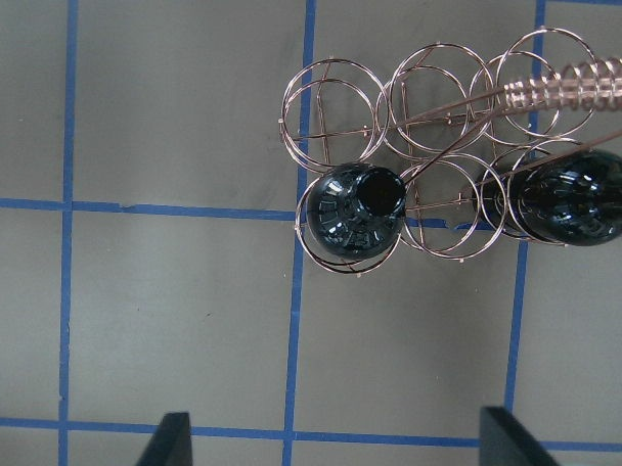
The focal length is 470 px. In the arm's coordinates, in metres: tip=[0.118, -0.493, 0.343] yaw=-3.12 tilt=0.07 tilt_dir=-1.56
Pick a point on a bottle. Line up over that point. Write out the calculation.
Bottle: at (341, 193)
Where the gripper would land: (309, 292)
Gap right in the image ~ 0.017 m
Gap up in the image ~ 0.089 m
Image right, in the arm's axes = (cos(yaw), sin(yaw)) = (cos(-3.12), sin(-3.12)) = (-1.000, -0.022)
Image up, in the arm's axes = (-sin(yaw), cos(yaw)) = (0.022, -1.000)
Move = gap right * image right + gap up * image up = 0.017 * (-1.000, -0.022) + 0.089 * (0.022, -1.000) = (-0.015, -0.089) m
Target = tip + move = (0.118, -0.493) + (-0.015, -0.089) = (0.103, -0.582) m
Distance to move = sqrt((-0.015)**2 + (-0.089)**2) = 0.090 m
Lined up to begin with (within 0.02 m)? 0.090 >= 0.02, so no
